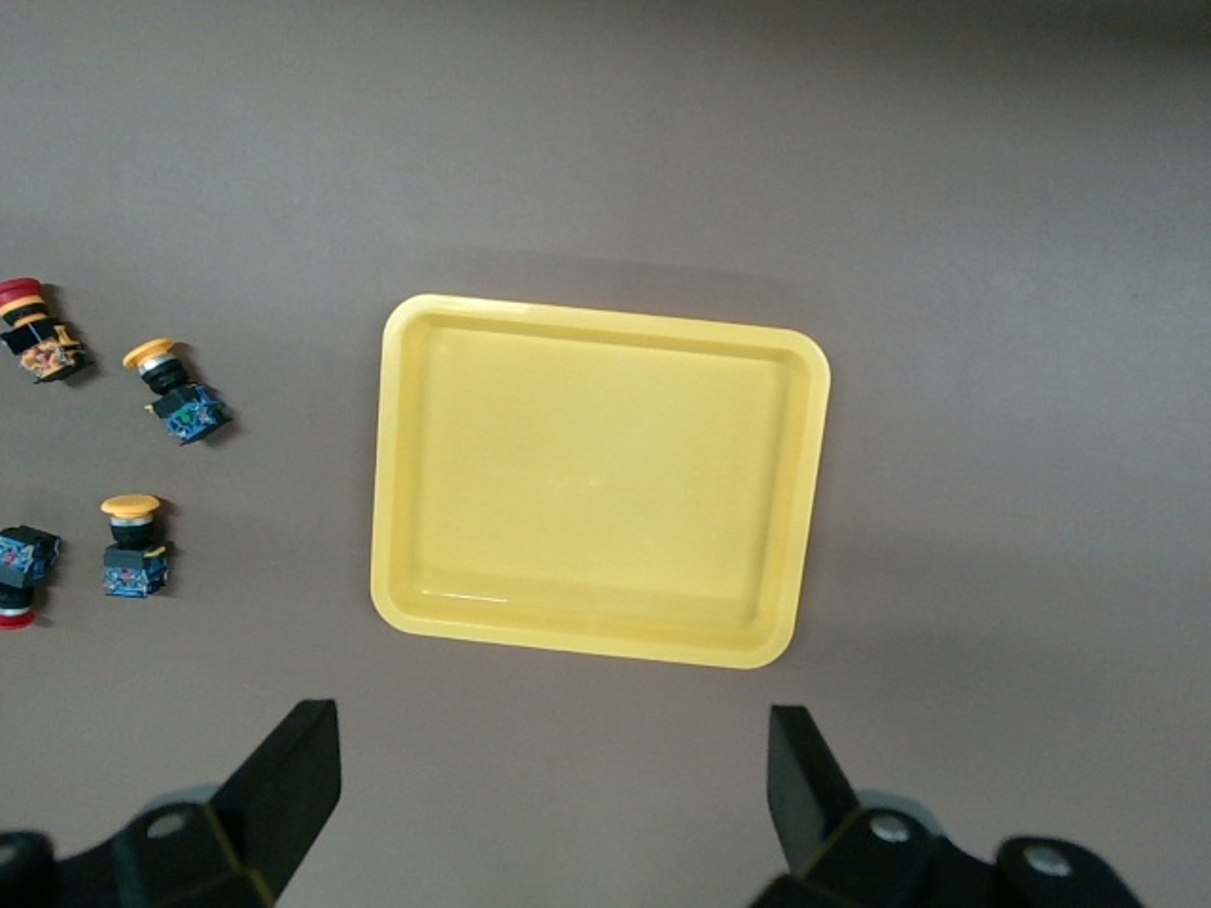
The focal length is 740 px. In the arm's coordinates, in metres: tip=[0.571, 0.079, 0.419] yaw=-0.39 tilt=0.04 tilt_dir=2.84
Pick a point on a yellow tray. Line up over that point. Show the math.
Yellow tray: at (595, 483)
Spot straight below the gripper: (613, 468)
Error right in the picture: about -0.014 m
Error up in the picture: about -0.012 m
Picture right, in the arm's axes = (cos(yaw), sin(yaw)) = (cos(-0.39), sin(-0.39)) = (0.925, -0.380)
Picture up, in the arm's axes = (-sin(yaw), cos(yaw)) = (0.380, 0.925)
Move = error right * picture right + error up * picture up = -0.014 * (0.925, -0.380) + (-0.012) * (0.380, 0.925) = (-0.018, -0.006) m
Goal = tip + move = (0.571, 0.079) + (-0.018, -0.006) = (0.553, 0.073) m
Distance to move = sqrt((-0.018)^2 + (-0.006)^2) = 0.019 m
Lined up before the move (within 0.02 m)? 0.019 < 0.02, so yes
